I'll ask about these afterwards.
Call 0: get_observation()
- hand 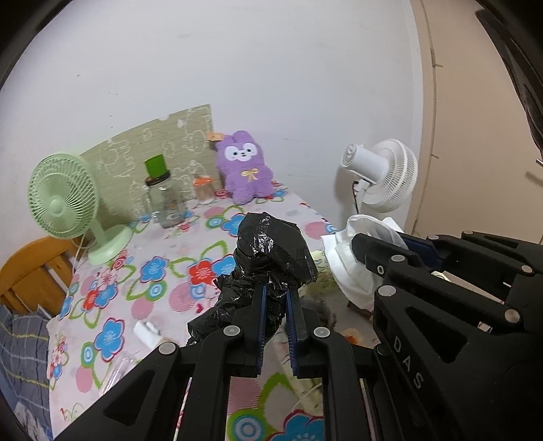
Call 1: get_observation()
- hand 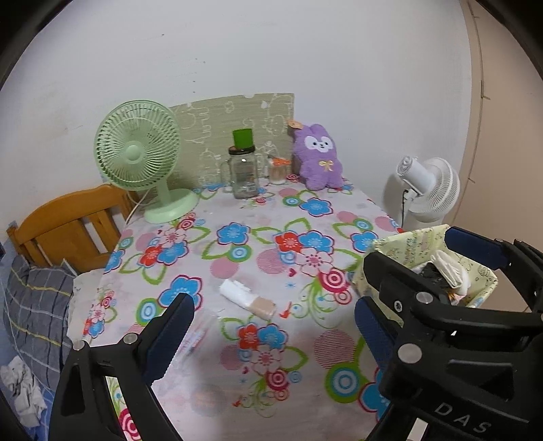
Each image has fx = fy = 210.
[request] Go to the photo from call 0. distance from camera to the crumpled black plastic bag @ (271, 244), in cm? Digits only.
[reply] 11.7
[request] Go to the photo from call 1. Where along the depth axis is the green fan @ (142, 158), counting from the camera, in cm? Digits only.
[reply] 35.0
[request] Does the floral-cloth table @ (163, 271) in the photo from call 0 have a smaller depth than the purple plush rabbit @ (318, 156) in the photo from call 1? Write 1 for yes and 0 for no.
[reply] 1
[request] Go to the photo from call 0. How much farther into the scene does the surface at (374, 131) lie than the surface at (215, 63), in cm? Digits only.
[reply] 33.4
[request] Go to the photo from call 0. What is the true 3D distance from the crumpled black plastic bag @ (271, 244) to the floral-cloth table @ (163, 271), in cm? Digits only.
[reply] 35.0
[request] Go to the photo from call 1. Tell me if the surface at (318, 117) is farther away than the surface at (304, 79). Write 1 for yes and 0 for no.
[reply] 1
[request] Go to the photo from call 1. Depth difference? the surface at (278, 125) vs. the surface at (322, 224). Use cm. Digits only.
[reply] 13.7
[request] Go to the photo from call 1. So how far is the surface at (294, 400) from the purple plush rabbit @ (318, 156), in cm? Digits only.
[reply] 57.3
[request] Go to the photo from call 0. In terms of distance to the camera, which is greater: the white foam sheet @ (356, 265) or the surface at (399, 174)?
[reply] surface at (399, 174)
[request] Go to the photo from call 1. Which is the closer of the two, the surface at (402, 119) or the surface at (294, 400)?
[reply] surface at (294, 400)
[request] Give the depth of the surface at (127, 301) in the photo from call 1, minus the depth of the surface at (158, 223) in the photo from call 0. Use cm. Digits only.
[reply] -23.9
